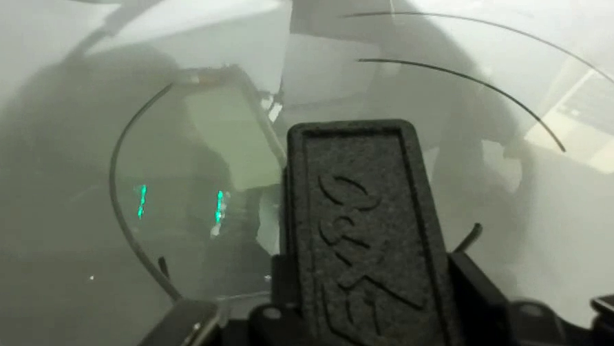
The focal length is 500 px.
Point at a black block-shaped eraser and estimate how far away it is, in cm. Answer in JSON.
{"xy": [361, 240], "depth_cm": 15.8}
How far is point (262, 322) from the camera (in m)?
0.12
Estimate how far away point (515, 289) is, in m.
0.21
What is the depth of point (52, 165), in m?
0.24
